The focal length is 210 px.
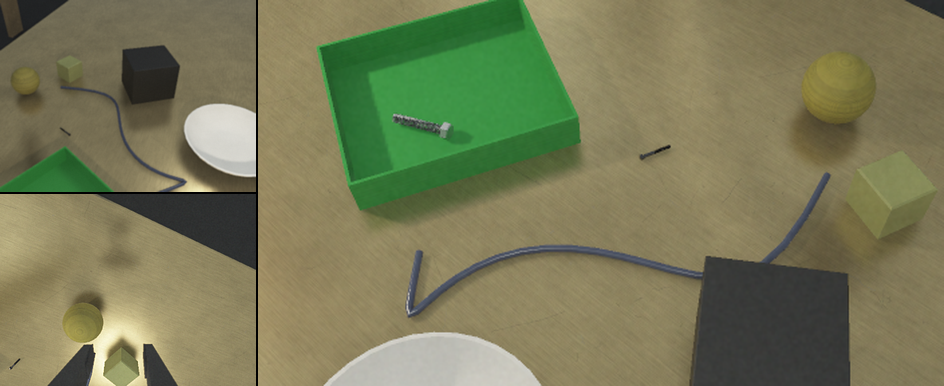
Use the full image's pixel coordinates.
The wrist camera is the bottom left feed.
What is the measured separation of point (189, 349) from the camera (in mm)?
345

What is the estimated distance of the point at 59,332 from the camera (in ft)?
1.08

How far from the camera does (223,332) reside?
1.108ft

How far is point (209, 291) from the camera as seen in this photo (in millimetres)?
318

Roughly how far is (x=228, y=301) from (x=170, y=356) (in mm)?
128

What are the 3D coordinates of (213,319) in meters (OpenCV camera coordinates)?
(0.137, 0.050, 0.331)

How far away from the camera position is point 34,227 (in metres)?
0.29

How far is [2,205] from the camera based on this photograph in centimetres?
28.1

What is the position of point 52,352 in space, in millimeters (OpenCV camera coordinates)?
(-124, 106, 339)

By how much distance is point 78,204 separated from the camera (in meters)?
0.28

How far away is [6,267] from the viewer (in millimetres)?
301

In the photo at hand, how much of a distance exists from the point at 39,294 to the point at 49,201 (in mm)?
126
